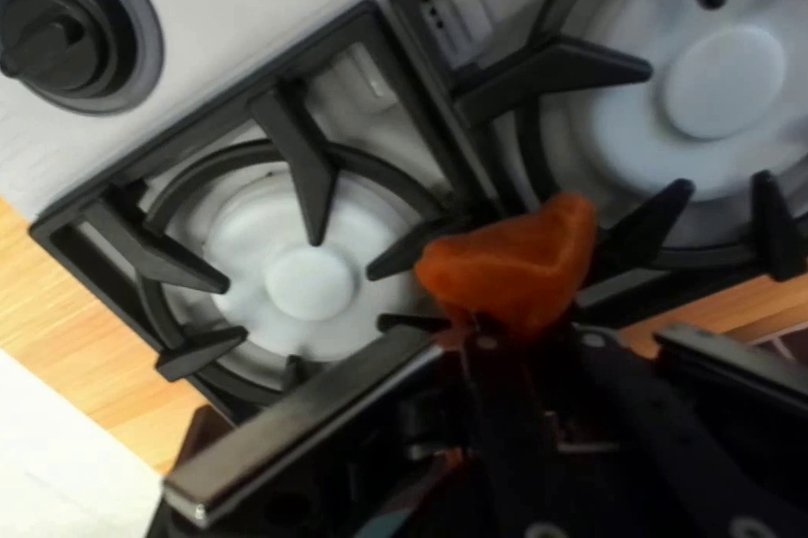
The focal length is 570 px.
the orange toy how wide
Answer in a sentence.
The estimated width of the orange toy is 3.9 cm.

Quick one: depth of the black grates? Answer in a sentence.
From where the picture was taken, the black grates are about 15.9 cm away.

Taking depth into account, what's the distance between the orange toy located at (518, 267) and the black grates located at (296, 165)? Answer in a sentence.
Going straight from the orange toy to the black grates covers 6.9 cm.

